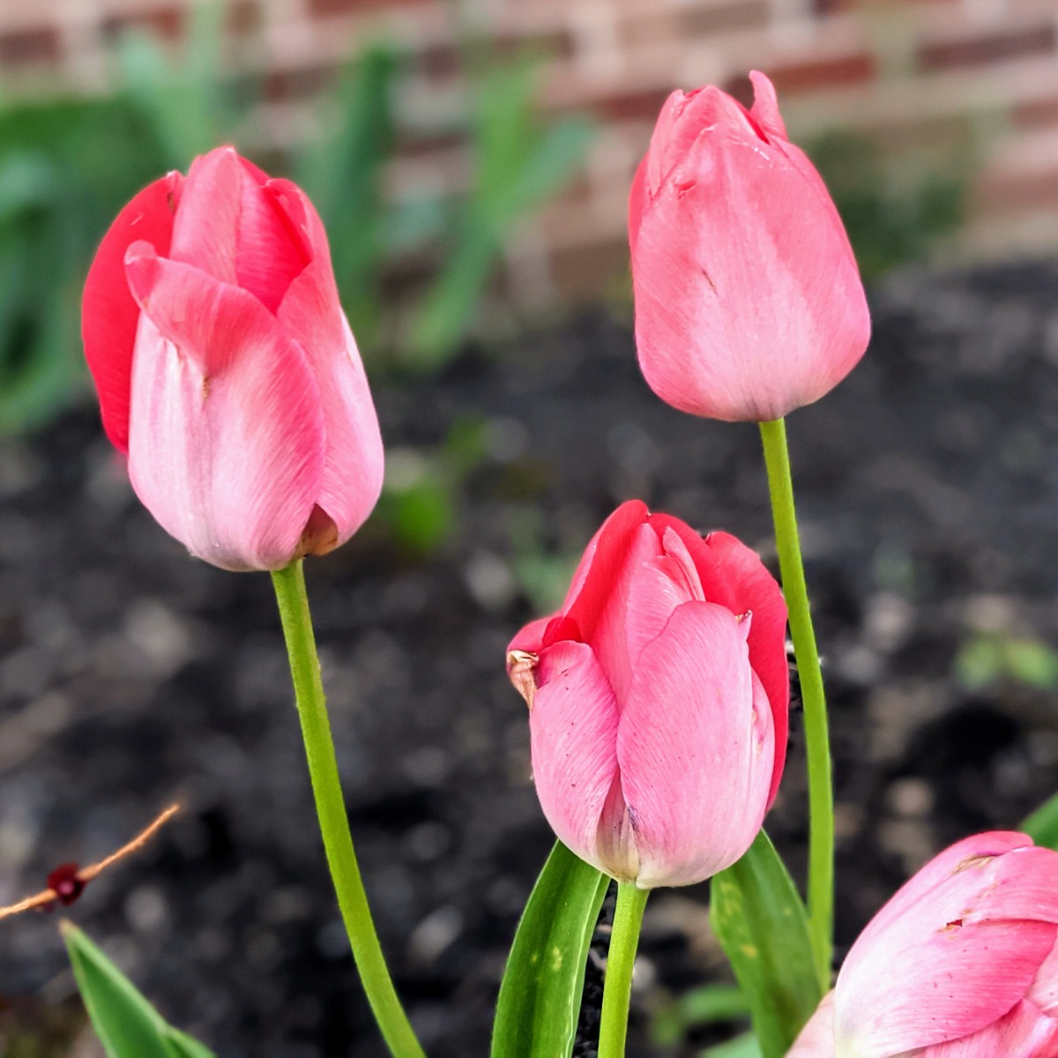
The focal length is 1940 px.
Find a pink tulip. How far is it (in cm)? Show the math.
Pixel: (232, 366)
Opposite edges: (178, 173), (286, 562)
Apparent span = sqrt((286 - 178)**2 + (562 - 173)**2) = 404 px
Physical span ~ 6.6 cm
Depth = focal length * physical span / apparent span = 1940 * 6.6 / 404 = 31.7 cm
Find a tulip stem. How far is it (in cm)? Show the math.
Pixel: (808, 698)
Opposite edges: (778, 419), (829, 986)
Apparent span = sqrt((829 - 778)**2 + (986 - 419)**2) = 569 px
Physical span ~ 10.2 cm
Depth = focal length * physical span / apparent span = 1940 * 10.2 / 569 = 34.8 cm
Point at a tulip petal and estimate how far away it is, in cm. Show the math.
Pixel: (332, 370)
Opposite edges: (291, 183), (361, 523)
Apparent span = sqrt((361 - 291)**2 + (523 - 183)**2) = 347 px
Physical span ~ 5.8 cm
Depth = focal length * physical span / apparent span = 1940 * 5.8 / 347 = 32.4 cm
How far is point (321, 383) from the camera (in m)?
0.320
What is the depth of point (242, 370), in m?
0.314
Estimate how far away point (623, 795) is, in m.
0.305
